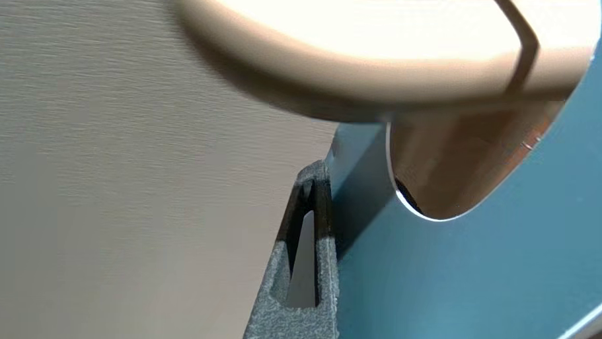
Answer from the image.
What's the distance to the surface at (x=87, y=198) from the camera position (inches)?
Approximately 7.1 inches.
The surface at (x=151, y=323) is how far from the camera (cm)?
Maybe 26.4 centimetres.
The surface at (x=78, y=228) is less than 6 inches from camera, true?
No.
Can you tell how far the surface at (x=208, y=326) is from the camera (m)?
Maybe 0.297 metres.
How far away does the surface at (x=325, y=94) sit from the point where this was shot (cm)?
That's 6.5 centimetres.
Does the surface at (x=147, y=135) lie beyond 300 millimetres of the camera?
No.
